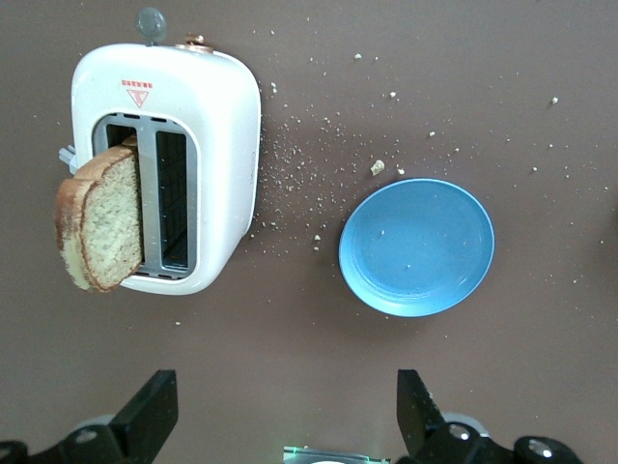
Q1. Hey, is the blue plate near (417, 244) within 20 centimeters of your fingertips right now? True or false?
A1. false

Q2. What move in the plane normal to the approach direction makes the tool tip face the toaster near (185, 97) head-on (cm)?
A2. left: 8.8 centimeters; up: 15.8 centimeters

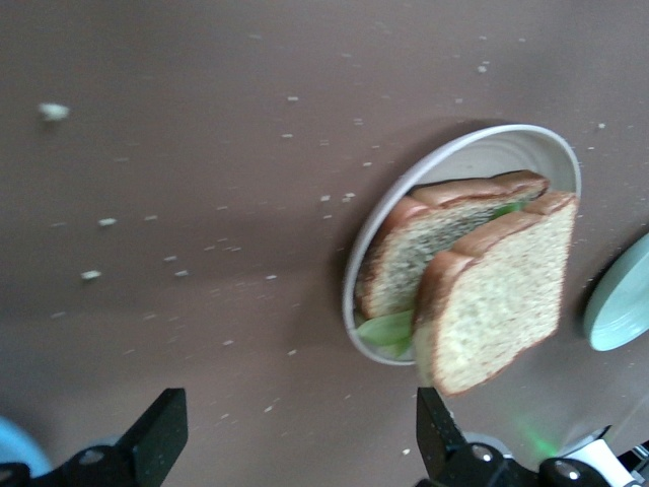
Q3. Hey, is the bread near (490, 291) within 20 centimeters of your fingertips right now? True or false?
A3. true

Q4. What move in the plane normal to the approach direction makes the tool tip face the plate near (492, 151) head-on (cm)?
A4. right: 12.0 centimeters; up: 11.8 centimeters

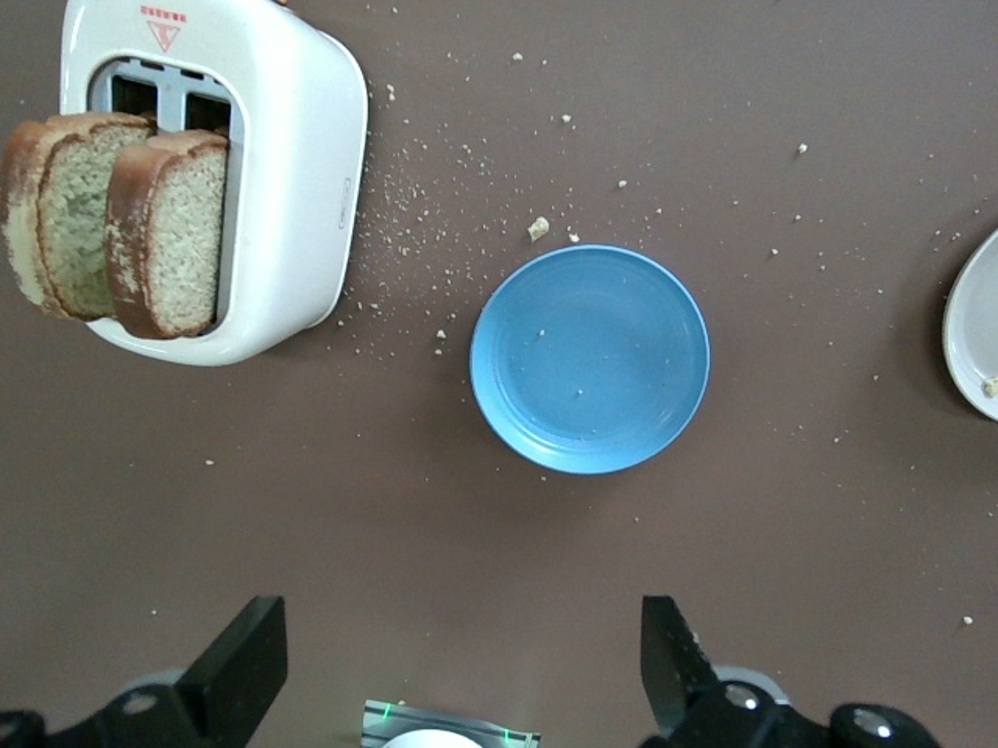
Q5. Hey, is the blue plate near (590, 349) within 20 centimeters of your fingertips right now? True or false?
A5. false

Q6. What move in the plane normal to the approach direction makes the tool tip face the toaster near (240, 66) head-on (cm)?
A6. left: 13.0 centimeters; up: 21.5 centimeters

